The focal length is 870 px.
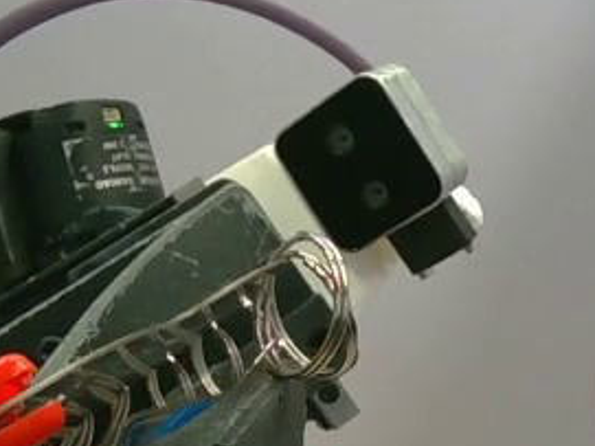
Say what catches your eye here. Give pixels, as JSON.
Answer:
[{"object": "end rings", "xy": [290, 321]}]

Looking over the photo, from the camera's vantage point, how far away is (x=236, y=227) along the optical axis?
228mm

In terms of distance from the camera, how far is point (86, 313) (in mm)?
202

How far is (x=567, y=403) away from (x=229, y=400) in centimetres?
79.3

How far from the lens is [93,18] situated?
75.4 centimetres

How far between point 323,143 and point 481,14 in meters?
0.558

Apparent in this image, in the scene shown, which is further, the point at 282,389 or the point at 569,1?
the point at 569,1

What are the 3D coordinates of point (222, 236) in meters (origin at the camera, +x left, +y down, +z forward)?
(0.018, 0.004, 0.226)

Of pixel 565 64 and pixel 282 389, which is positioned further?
pixel 565 64

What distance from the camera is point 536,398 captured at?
84.3 cm

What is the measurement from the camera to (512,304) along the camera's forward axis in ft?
2.697

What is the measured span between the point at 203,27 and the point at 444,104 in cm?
21.7

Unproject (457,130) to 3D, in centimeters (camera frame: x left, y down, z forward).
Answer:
(-14.7, -8.4, 78.5)

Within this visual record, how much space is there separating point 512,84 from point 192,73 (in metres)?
0.282

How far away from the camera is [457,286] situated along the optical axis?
81.7cm

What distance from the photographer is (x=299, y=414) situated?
5.68 inches

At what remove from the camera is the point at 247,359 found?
21.1 cm
